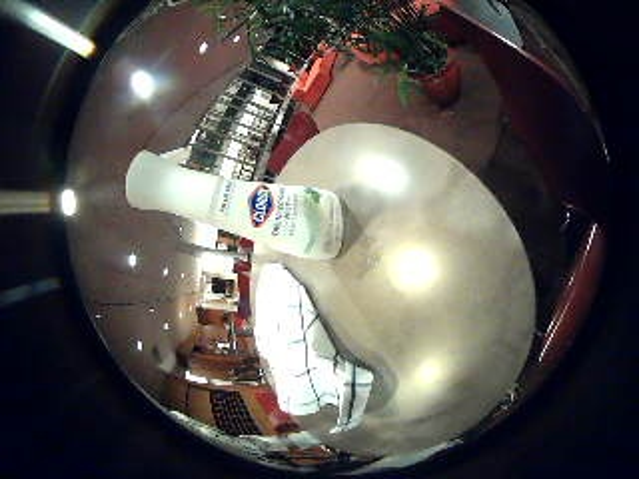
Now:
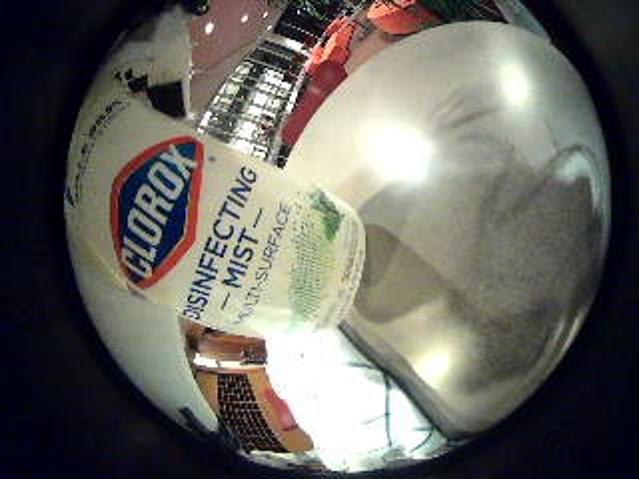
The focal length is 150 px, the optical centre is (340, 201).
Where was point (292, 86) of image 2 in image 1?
[278, 108]
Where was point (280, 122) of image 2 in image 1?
[266, 144]
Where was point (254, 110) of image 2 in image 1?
[241, 130]
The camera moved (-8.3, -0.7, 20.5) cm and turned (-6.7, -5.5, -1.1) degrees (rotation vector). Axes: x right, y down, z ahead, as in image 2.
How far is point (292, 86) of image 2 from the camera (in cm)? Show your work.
Same point in image 1: (278, 108)
Lens distortion: too large to triangulate
Depth ≈ 437.7 cm
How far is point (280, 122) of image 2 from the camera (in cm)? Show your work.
Same point in image 1: (266, 144)
Lens distortion: too large to triangulate
Depth ≈ 449.2 cm
